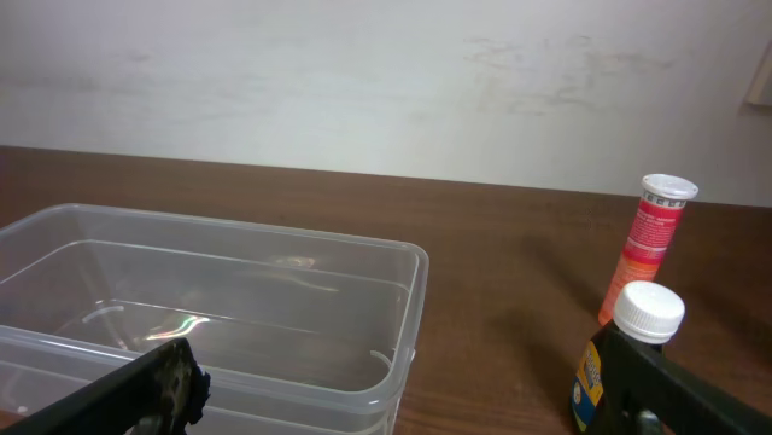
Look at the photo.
How far in the gripper's pointing direction does the container at (293, 302) lie beyond the fingertips? Tell me briefly.
=> Approx. 192 mm.
You're trying to reach the container at (293, 302). Move left or right? Tell me briefly.
=> Left, judging by the image.
